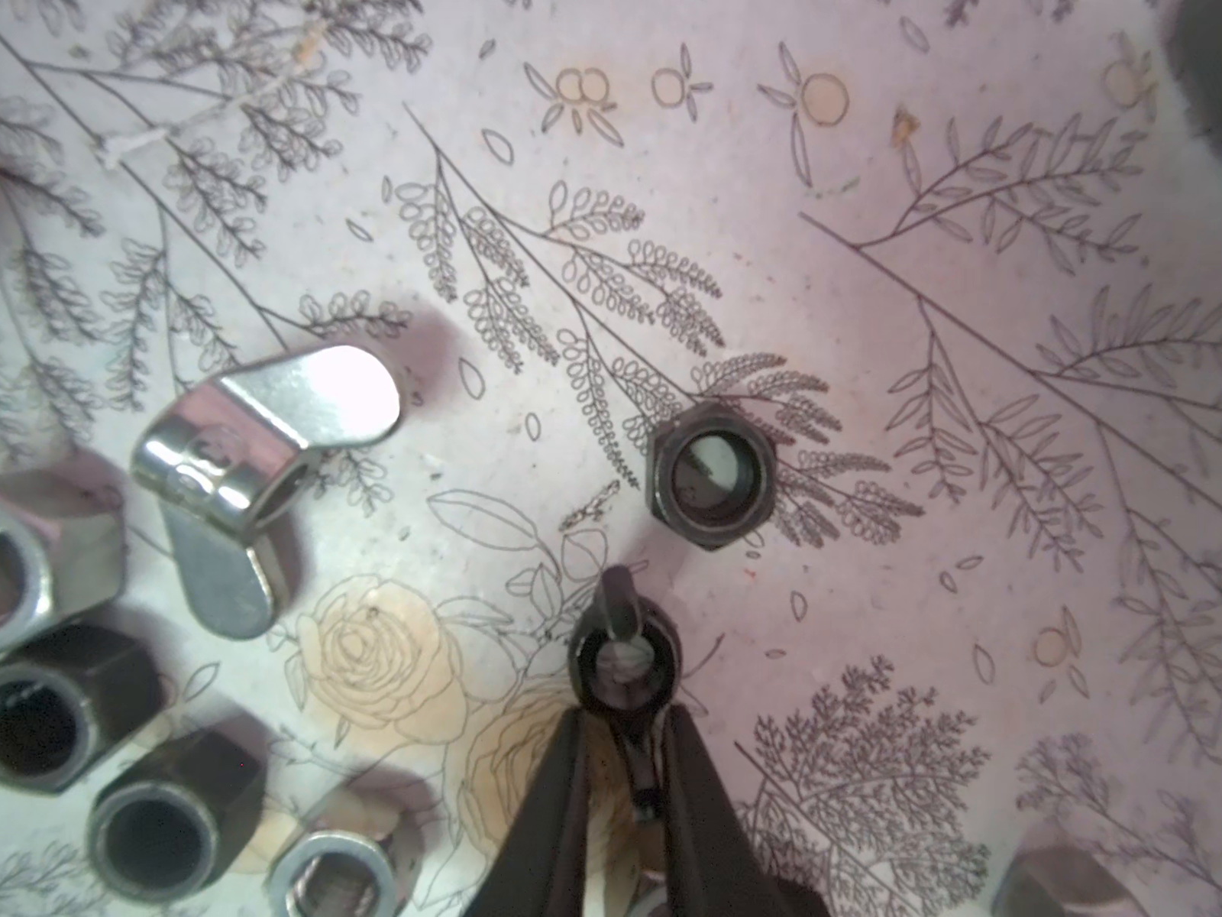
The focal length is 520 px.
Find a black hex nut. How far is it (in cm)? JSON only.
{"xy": [173, 819], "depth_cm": 8.6}
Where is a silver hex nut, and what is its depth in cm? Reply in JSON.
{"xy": [41, 555], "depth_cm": 7.8}
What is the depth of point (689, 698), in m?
0.099
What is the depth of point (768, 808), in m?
0.103
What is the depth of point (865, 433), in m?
0.097
